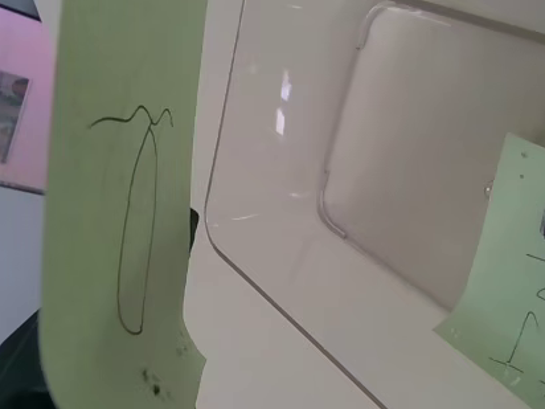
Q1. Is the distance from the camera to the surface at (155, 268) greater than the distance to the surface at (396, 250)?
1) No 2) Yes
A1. 1

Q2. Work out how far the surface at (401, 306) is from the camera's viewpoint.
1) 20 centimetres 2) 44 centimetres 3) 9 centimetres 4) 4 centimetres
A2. 1

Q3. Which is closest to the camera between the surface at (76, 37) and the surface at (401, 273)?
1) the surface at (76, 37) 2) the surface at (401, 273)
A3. 1

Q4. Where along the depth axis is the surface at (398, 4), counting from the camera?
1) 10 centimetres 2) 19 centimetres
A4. 2

